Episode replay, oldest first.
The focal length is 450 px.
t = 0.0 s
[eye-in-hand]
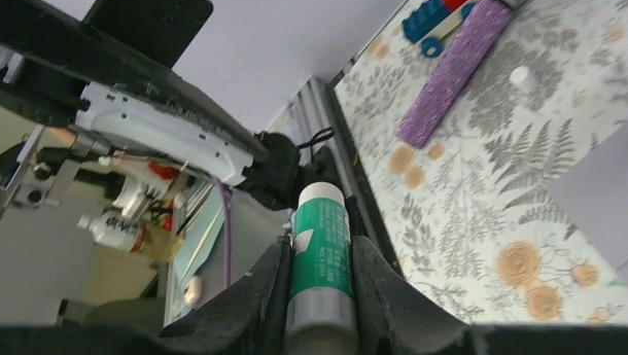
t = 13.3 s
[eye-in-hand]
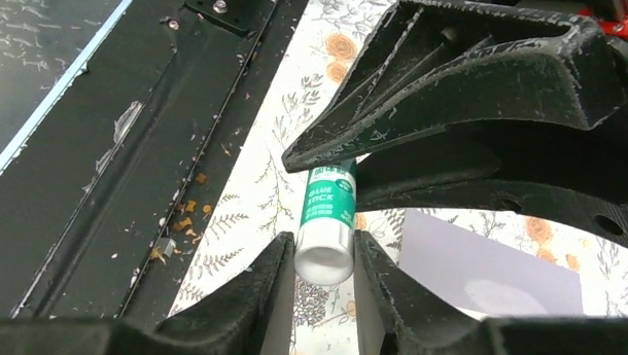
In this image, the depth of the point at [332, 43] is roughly 51.3 centimeters.
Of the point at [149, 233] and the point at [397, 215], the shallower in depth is the point at [149, 233].
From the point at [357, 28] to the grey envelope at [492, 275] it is 32.2 centimeters.
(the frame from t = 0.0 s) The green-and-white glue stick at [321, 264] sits 12.4 centimeters from the camera.
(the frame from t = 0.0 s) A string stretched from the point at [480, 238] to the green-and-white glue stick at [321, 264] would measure 34.1 centimeters.
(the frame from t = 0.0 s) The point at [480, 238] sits 42.5 centimeters from the camera.
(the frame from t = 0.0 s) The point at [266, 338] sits 8.2 centimeters from the camera.
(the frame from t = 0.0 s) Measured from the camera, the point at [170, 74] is 19.1 centimeters away.
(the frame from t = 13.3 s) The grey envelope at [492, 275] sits 44.3 centimeters from the camera.
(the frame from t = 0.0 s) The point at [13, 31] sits 15.6 centimeters from the camera.
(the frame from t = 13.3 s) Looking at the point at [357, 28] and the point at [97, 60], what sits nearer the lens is the point at [97, 60].
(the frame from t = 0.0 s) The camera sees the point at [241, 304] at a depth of 8.5 centimeters.
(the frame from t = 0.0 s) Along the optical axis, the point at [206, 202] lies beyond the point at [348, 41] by 21.7 centimeters.
